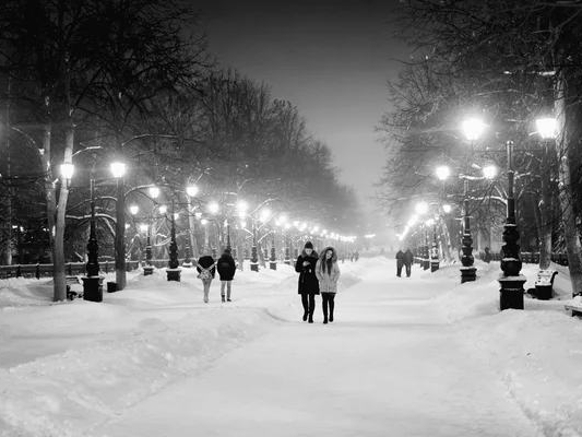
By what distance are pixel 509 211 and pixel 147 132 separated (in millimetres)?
16150

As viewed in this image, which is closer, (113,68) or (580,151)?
(113,68)

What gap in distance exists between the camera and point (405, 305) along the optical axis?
2128 cm

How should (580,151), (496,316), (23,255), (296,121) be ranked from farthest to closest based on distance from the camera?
(296,121) > (23,255) > (580,151) > (496,316)

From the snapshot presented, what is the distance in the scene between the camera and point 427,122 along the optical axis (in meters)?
31.2

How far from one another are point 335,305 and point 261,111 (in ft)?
98.9

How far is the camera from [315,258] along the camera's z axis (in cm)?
1536

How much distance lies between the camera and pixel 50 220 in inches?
893

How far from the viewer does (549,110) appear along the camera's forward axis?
18.9m

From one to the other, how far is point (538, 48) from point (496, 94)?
16.2 feet

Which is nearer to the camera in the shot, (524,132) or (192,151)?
(524,132)

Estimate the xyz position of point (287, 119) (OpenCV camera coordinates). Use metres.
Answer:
(-0.29, -8.95, 58.89)

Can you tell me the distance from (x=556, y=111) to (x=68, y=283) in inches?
768

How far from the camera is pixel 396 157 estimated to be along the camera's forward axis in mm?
40732

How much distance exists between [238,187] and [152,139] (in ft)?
59.6

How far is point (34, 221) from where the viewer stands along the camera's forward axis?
3494 centimetres

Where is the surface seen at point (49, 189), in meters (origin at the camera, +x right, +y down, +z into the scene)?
(-8.06, -0.97, 21.85)

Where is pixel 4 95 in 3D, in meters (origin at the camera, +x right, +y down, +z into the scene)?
(-7.85, -3.37, 17.99)

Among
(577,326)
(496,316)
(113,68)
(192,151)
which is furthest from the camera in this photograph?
(192,151)

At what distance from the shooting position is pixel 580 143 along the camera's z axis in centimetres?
2199

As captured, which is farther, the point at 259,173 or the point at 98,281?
the point at 259,173

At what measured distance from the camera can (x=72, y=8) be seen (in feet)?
65.6

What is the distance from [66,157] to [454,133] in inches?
668
